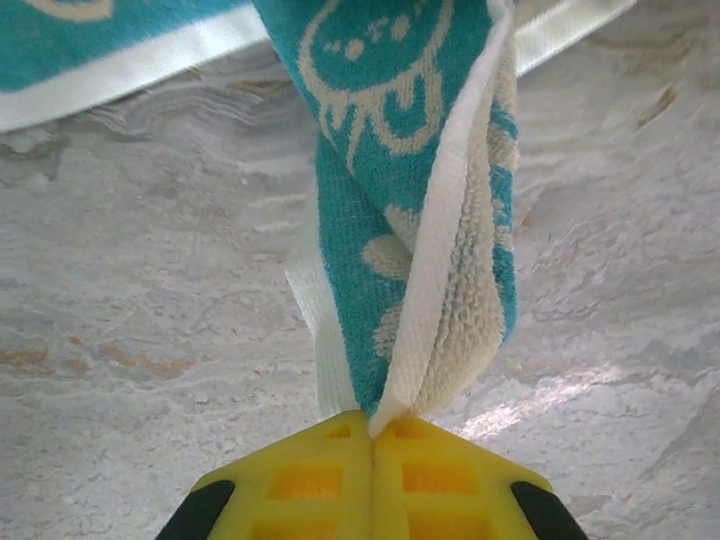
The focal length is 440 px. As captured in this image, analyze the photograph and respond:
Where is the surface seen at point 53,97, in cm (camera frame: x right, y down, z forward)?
(-12.1, -6.7, 16.9)

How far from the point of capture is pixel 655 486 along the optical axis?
0.595 ft

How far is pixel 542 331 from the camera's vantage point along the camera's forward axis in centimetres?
18.1

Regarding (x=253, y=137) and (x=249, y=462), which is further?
(x=253, y=137)

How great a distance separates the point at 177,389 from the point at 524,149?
6.68 inches

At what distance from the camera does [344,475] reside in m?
0.066

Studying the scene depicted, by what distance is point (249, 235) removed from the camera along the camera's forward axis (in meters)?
0.173

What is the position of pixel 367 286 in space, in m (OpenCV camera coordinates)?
(0.000, 0.004, 0.102)

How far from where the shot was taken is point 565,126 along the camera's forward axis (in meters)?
0.185

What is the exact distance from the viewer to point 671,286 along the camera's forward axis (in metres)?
0.186

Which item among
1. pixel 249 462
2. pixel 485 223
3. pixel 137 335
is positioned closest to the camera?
pixel 249 462

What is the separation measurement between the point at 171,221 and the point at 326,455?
0.429ft

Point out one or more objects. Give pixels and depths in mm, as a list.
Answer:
- teal-printed towel (405, 225): 105 mm

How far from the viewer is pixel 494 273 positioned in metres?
0.091

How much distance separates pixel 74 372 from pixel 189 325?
4.6 centimetres

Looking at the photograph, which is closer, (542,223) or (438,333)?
(438,333)

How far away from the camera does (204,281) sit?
0.171 m

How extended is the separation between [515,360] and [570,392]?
1.06 inches
